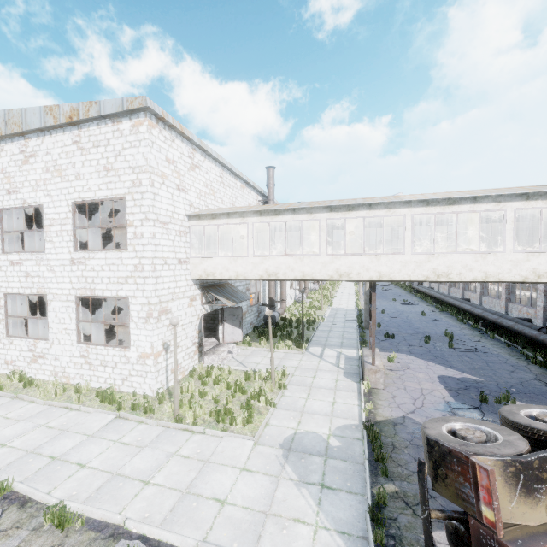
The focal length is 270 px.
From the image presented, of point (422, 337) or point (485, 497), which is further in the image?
point (422, 337)

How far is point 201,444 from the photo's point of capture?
7.90 metres

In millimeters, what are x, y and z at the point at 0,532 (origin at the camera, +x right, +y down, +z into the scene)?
(-5367, 5081, 5375)

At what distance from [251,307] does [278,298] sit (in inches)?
298

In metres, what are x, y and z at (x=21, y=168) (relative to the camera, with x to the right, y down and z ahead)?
(-11.35, -4.72, 12.33)

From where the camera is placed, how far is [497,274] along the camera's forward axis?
9656 millimetres

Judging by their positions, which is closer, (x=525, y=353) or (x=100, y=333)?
(x=525, y=353)

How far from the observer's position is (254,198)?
21547 millimetres

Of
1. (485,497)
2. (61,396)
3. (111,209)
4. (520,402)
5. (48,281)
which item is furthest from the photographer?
(111,209)

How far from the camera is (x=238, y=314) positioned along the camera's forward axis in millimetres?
16766

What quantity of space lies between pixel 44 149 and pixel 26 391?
10318 millimetres

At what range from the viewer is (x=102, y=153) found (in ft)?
36.2

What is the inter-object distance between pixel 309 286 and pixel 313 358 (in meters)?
34.6

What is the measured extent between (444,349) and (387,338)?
3374mm

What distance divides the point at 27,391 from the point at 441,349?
20.8 meters

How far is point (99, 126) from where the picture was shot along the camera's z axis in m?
11.0

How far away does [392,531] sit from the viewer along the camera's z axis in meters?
5.32

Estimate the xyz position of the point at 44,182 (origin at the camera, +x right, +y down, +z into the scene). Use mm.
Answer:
(-10005, -3983, 11969)

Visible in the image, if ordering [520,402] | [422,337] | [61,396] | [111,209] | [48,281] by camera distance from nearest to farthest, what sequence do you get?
[520,402] → [61,396] → [48,281] → [422,337] → [111,209]

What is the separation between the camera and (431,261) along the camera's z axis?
10219mm

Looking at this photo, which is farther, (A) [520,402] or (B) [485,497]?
(A) [520,402]

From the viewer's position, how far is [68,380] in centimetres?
1205

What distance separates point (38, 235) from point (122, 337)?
13620 mm
